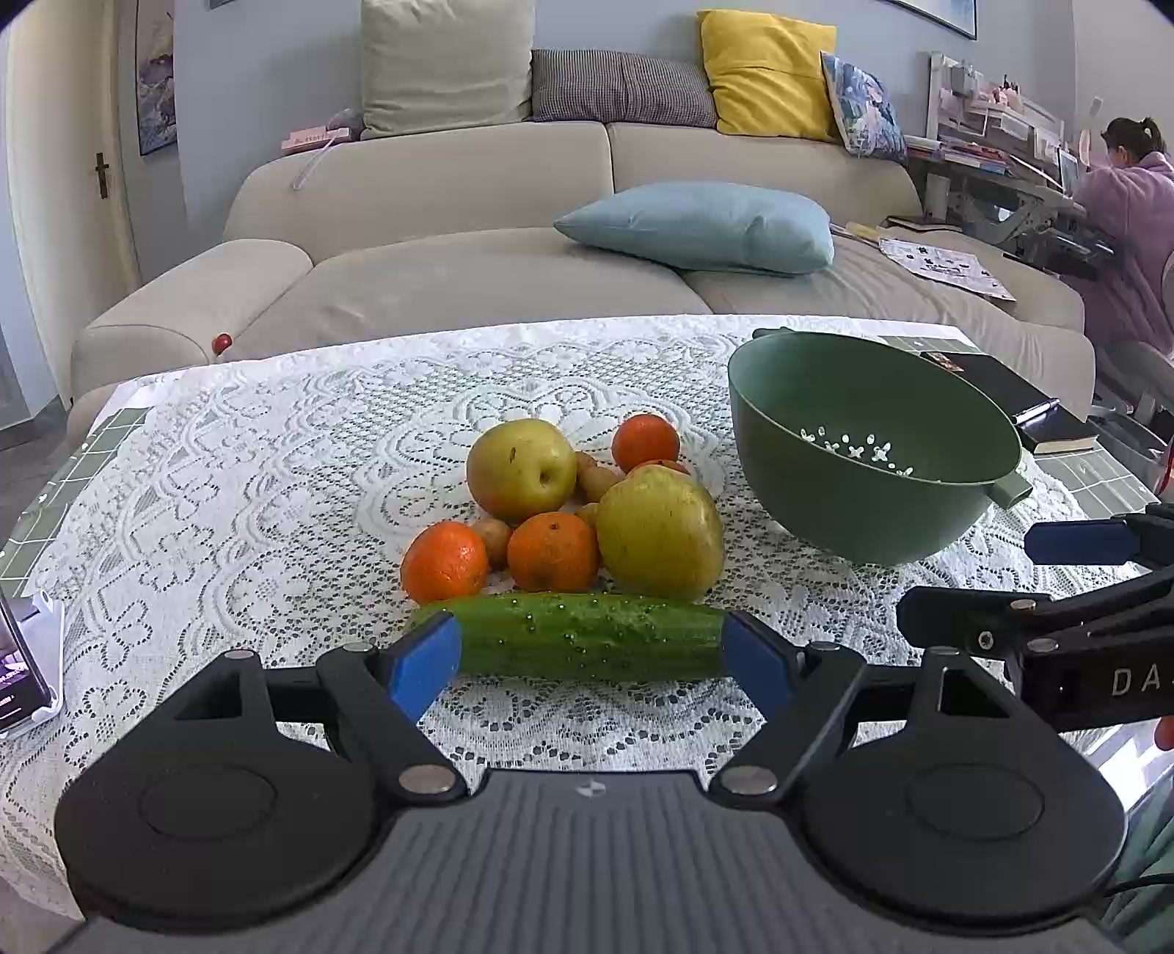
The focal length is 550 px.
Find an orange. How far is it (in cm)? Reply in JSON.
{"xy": [446, 561], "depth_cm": 25.2}
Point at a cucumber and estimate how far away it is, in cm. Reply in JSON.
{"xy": [577, 637], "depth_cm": 22.0}
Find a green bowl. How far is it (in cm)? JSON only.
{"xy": [870, 501], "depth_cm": 25.0}
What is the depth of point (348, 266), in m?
0.89
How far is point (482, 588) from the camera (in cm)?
28.5
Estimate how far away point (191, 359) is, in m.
0.64
